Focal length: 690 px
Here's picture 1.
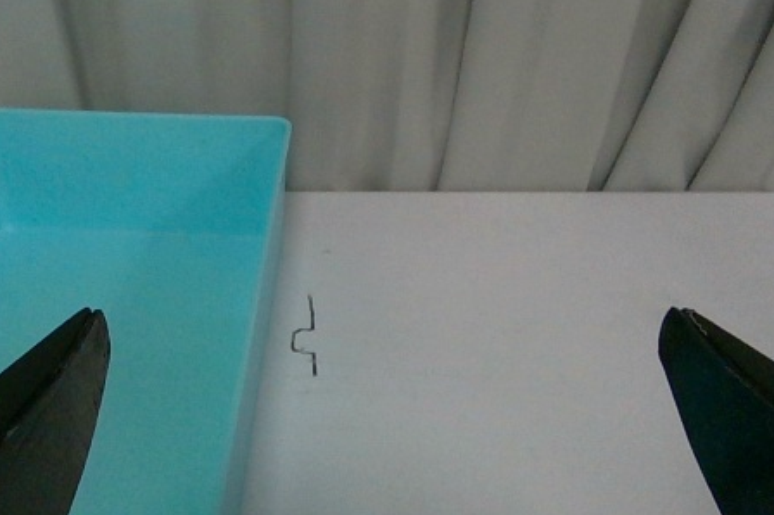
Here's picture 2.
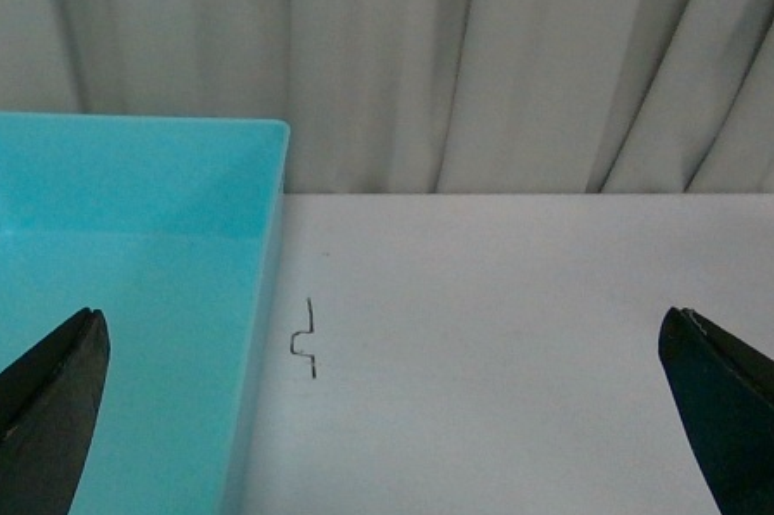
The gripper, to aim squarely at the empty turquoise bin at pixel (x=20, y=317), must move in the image down.
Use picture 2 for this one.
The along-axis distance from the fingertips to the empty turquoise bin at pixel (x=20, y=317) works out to 10.7 inches.
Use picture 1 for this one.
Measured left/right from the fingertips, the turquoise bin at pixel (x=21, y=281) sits 8.5 inches left.
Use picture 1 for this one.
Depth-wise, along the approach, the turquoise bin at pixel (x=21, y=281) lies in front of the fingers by 12.1 inches.
